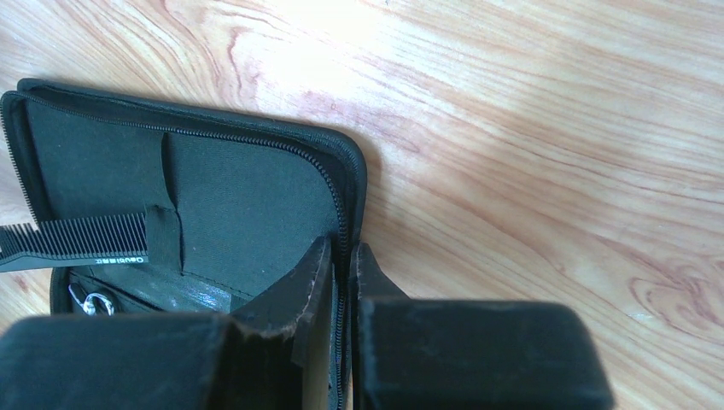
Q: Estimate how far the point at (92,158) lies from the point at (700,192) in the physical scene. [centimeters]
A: 26.0 centimeters
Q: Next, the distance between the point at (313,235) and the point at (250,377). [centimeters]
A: 10.6 centimeters
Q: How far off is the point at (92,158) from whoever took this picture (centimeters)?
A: 19.8 centimeters
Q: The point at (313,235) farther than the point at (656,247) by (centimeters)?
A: 4.5 centimeters
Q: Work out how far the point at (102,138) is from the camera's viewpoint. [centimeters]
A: 18.9 centimeters
